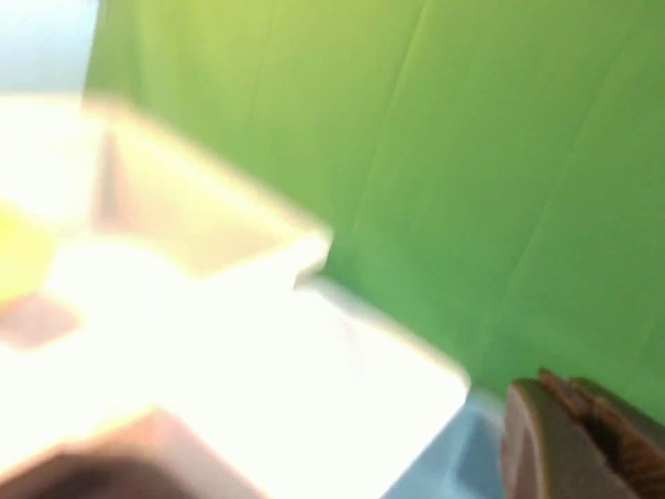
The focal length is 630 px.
- Estimate the camera's range to the point at 633,170. (Unit: centimetres)
- The distance between the lens and the point at 633,170 is 56 cm.
- Has the point at 323,477 got more than 90 cm of space between it and the camera?
- no
- Measure the point at 323,477 to the point at 31,168, straight line. (Unit: centimetres)
- Measured in 3D, the distance from the point at 323,477 to the point at 31,168 is 54 cm.
- Estimate the distance between the camera and the point at 31,168. (Unit: centimetres)
- The estimated depth of the point at 31,168 from the camera is 81 cm.
- Depth reading at the point at 517,224 in centimetres?
- Along the camera's viewing axis, the point at 517,224 is 63 cm out.
- What is the distance between the point at 458,299 and the point at 412,353, measured point to point in centimetres?
- As the crow flies, the point at 458,299 to the point at 412,353 is 8 cm.
- What's the z-distance of the point at 299,291 from the camera in centimetres?
- From the lens, the point at 299,291 is about 75 cm away.
